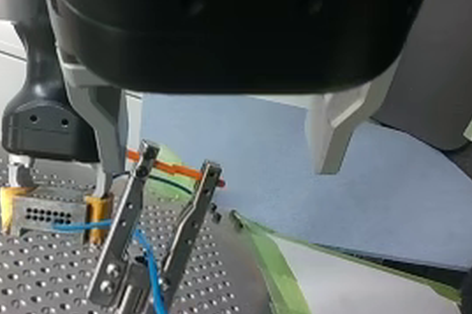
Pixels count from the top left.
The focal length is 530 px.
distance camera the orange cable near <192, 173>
0.196 meters.

